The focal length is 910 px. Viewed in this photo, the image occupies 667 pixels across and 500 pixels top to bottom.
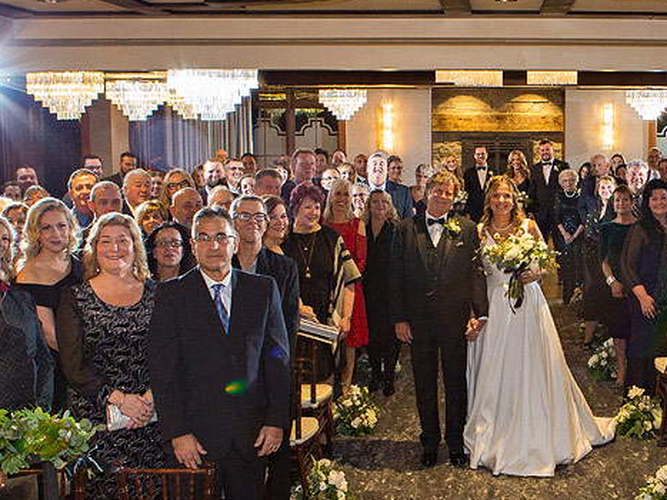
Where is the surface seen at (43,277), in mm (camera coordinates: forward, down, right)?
(4961, 140, -1390)

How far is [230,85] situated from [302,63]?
4.23 feet

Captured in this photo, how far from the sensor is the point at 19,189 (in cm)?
1073

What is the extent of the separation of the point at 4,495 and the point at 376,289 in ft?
14.9

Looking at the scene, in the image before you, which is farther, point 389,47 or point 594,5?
point 389,47

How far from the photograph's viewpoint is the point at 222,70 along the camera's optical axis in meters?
11.9

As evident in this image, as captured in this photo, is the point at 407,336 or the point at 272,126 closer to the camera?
the point at 407,336

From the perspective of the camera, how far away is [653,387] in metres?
7.13

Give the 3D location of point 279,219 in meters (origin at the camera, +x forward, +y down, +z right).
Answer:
(6.55, -0.21, -0.34)

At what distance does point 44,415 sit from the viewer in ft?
11.1

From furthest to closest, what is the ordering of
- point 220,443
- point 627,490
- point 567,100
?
point 567,100 > point 627,490 > point 220,443

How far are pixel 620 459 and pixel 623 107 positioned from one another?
11.7m

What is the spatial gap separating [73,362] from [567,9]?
6863 millimetres

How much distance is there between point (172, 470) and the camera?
372cm

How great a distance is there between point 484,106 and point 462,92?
0.52m

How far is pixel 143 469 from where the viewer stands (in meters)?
3.99

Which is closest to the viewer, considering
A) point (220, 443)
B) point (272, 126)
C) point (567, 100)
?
point (220, 443)

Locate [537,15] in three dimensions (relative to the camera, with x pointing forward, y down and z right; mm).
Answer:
(10085, -2665, 2310)

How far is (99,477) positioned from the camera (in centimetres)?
445

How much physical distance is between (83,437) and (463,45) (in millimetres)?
8530

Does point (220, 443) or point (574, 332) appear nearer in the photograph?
point (220, 443)

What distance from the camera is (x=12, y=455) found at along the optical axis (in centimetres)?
331

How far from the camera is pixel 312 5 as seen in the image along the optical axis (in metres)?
9.90
